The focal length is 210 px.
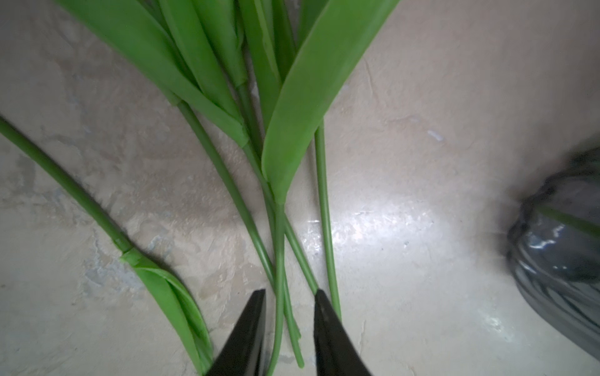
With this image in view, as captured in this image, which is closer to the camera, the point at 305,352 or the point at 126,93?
the point at 126,93

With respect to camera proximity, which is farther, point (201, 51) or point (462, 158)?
point (462, 158)

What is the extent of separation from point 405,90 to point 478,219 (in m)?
0.084

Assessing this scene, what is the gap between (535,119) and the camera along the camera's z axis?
0.342ft

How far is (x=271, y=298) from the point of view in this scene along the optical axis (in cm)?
14.1

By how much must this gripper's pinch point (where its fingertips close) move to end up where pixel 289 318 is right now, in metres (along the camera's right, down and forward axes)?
(0.001, 0.036, 0.048)

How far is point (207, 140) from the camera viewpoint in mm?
106

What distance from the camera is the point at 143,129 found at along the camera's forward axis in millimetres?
109

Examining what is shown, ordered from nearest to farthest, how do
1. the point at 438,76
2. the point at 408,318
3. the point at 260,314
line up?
the point at 260,314
the point at 438,76
the point at 408,318

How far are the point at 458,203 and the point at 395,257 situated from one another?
4.6 cm

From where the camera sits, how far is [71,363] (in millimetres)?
165

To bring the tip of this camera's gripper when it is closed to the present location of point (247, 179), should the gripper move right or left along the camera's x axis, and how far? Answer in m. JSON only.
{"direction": "left", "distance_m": 0.022}

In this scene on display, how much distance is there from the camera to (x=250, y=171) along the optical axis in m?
0.115

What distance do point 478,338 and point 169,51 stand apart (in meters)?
0.246

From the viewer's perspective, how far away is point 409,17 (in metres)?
0.092

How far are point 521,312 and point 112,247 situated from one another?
10.68 inches

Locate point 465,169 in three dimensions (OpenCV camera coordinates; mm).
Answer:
(95, -6, 113)

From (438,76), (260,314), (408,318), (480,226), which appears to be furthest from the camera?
(408,318)

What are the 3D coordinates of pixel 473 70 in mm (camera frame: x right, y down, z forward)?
(87, -49, 98)

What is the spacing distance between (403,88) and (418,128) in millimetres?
20

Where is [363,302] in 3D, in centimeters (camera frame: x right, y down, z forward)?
(5.1, 7.6, 14.1)

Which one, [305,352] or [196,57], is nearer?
[196,57]

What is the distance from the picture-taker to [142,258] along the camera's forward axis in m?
0.128

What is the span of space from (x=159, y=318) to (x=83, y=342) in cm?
6.6

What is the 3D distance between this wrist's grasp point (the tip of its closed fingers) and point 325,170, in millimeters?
62

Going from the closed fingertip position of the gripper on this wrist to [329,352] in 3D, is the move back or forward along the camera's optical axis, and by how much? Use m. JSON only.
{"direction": "back", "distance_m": 0.032}

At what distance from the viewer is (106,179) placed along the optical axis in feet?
0.387
